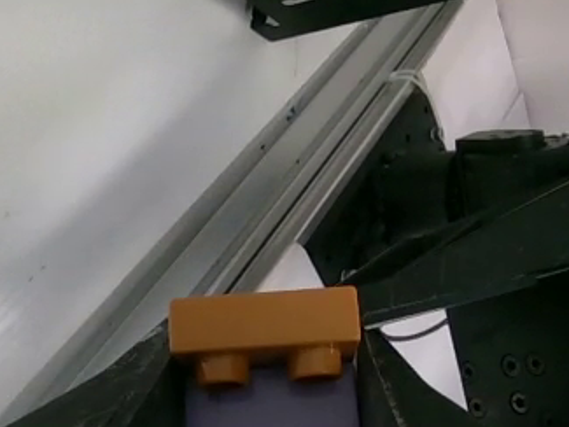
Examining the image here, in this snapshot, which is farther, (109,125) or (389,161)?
(389,161)

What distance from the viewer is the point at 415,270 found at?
0.145 meters

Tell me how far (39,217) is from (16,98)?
5.0 centimetres

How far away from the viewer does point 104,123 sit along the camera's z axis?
326mm

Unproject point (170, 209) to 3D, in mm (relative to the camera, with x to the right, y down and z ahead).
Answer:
(-58, -2, 358)

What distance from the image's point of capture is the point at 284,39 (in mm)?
416

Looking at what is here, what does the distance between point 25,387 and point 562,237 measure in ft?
0.773

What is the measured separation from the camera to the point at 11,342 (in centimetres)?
28.5

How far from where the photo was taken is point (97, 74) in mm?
324

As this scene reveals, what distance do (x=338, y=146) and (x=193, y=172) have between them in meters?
0.167

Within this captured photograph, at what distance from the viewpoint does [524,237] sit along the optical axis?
0.141 metres

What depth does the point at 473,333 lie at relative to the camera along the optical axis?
0.188 m

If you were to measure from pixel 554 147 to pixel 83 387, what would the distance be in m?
0.369

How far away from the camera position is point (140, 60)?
1.132ft

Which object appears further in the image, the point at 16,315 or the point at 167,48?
the point at 167,48

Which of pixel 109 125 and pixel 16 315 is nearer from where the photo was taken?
pixel 16 315

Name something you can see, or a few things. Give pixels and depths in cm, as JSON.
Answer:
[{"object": "lavender brick", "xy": [273, 426], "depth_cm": 12.0}, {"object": "orange plate", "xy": [265, 322], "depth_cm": 11.6}]

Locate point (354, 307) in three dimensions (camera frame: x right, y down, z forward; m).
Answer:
(0.012, 0.016, 0.117)
